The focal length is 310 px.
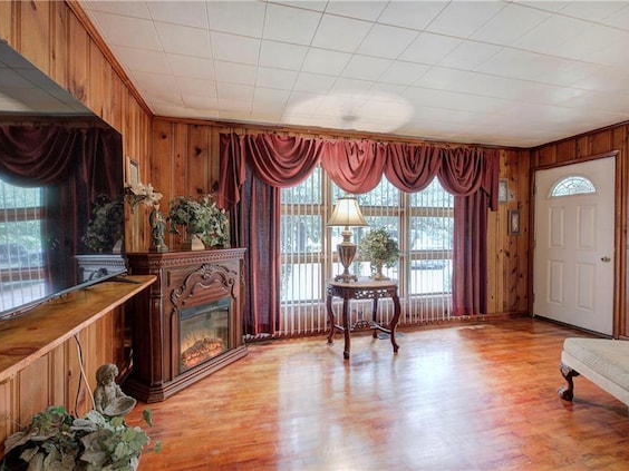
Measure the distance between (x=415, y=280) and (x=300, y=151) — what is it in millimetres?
2128

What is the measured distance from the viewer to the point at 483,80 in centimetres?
242

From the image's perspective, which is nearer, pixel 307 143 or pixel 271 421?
pixel 271 421

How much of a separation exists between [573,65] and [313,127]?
88.0 inches

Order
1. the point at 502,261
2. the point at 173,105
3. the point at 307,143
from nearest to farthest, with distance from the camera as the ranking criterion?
the point at 173,105 < the point at 307,143 < the point at 502,261

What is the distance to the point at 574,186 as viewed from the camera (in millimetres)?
3936

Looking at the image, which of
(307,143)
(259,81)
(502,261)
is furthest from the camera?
(502,261)

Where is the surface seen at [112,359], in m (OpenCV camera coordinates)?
(-1.45, 0.88, 2.20)

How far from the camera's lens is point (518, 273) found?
443cm

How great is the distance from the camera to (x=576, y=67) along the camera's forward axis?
2.24 metres

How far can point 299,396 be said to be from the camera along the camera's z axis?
2.28 meters

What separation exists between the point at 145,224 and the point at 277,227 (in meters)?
1.28

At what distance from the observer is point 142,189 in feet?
6.97

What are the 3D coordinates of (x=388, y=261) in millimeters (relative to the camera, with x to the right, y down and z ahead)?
(774, 268, 3275)

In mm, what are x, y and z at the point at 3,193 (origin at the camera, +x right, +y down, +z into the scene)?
(-895, -122, 879)

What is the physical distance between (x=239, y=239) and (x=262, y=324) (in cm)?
97

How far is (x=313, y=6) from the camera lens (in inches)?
63.6

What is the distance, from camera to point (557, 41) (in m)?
1.94

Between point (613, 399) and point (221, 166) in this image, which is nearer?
point (613, 399)

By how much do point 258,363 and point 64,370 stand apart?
1.57 meters

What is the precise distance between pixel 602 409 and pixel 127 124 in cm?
405

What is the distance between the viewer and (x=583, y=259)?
3.83 metres
